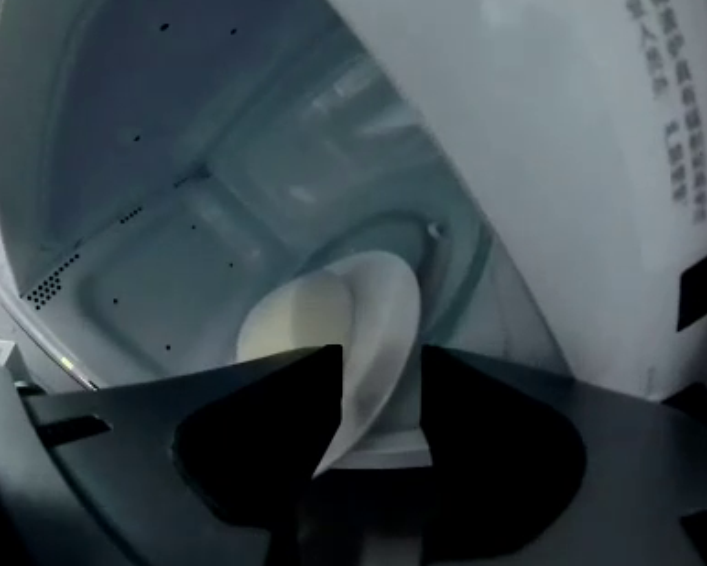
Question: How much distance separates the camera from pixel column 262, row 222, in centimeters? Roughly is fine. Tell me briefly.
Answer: Relative to the camera, pixel column 262, row 222 sits at a depth of 37 centimeters.

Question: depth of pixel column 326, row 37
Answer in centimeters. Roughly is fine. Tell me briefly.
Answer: In camera coordinates, pixel column 326, row 37 has a depth of 19 centimeters.

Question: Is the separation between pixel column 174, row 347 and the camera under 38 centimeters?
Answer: yep

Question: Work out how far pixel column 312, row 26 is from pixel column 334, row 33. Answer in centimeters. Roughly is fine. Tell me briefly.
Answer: The distance from pixel column 312, row 26 to pixel column 334, row 33 is 3 centimeters.

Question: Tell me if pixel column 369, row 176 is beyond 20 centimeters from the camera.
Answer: yep

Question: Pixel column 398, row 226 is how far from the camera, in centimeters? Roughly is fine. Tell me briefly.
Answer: Pixel column 398, row 226 has a depth from the camera of 22 centimeters.

